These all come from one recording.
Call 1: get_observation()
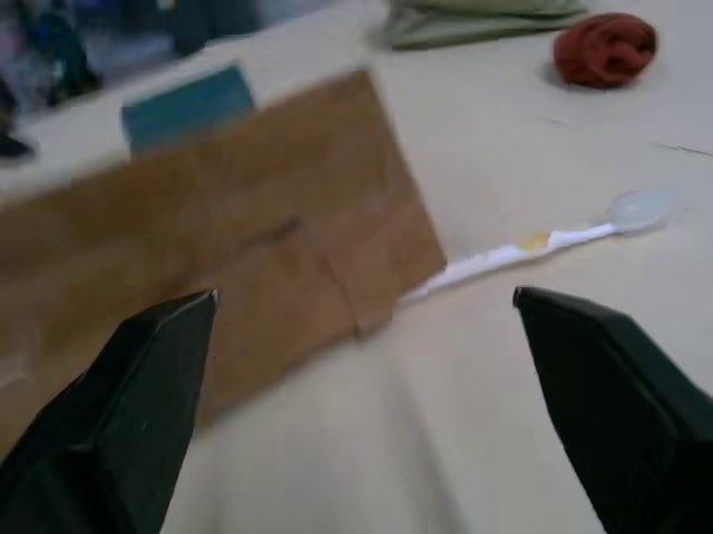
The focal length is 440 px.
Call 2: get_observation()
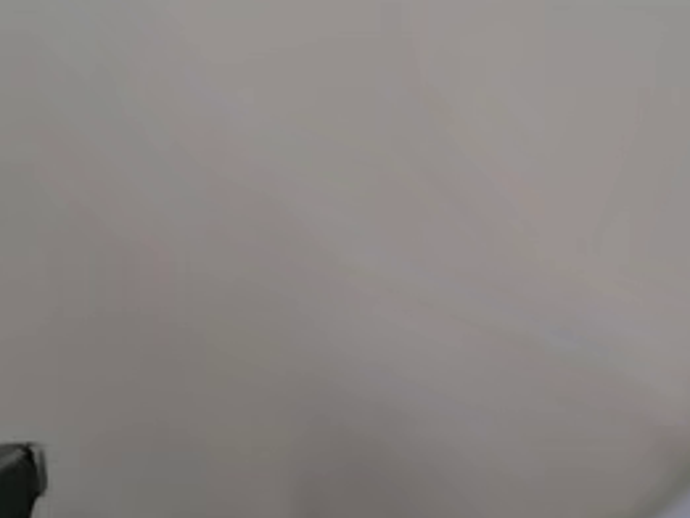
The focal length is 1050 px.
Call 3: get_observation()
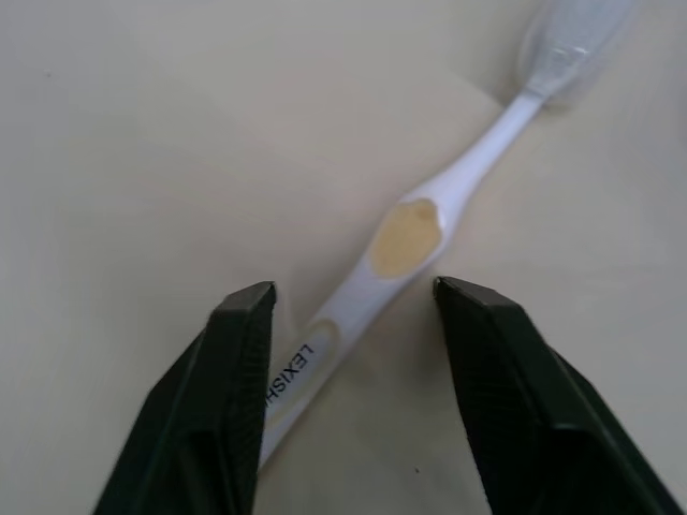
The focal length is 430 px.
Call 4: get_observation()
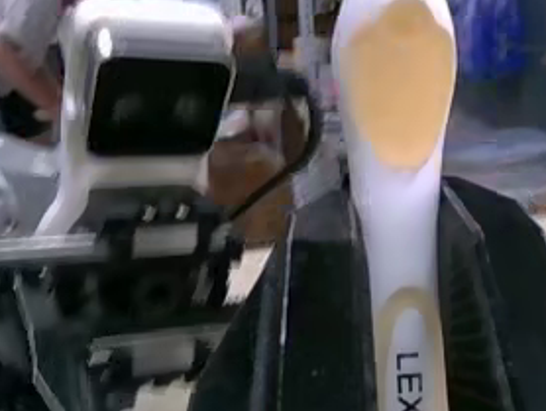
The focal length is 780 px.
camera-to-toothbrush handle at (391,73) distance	9cm
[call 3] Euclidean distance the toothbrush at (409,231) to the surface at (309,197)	3cm
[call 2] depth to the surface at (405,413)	13cm
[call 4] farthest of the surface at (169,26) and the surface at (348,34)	The surface at (169,26)
